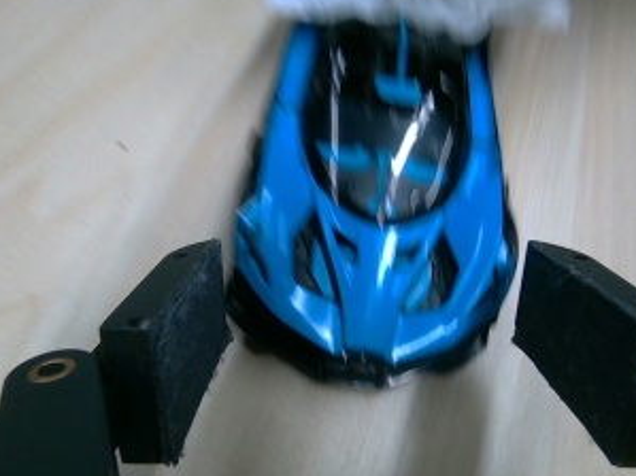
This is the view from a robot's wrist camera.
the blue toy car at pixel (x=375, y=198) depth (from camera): 9.5 centimeters
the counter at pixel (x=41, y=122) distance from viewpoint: 14.6 centimeters
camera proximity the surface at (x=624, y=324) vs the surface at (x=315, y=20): the surface at (x=624, y=324)
